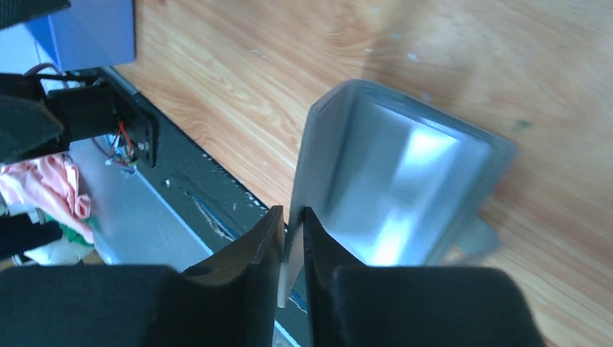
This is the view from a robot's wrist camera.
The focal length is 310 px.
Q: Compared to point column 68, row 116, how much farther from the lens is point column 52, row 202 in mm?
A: ~355 millimeters.
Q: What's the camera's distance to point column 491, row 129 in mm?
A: ~143 millimeters.
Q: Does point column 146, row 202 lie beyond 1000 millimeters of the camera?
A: Nope.
